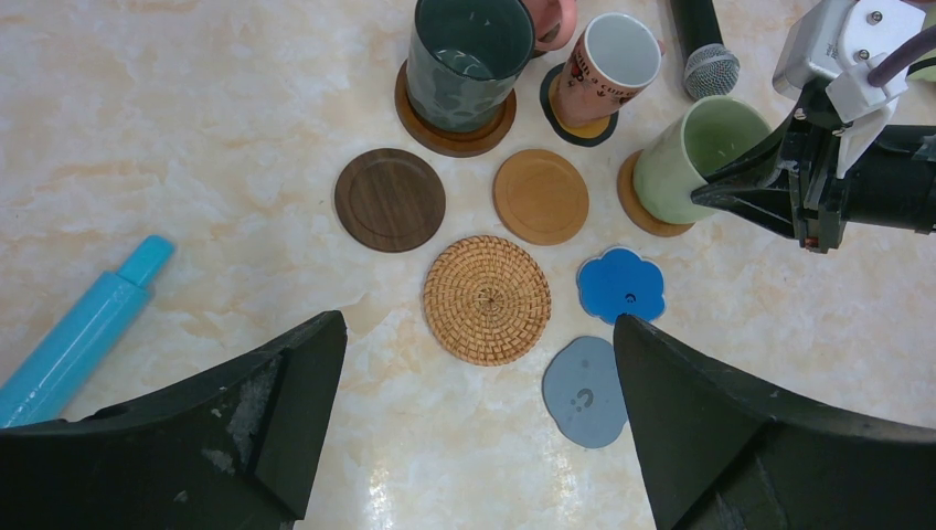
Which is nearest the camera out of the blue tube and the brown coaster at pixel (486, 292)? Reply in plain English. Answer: Looking at the blue tube and the brown coaster at pixel (486, 292), the camera sits closer to the blue tube.
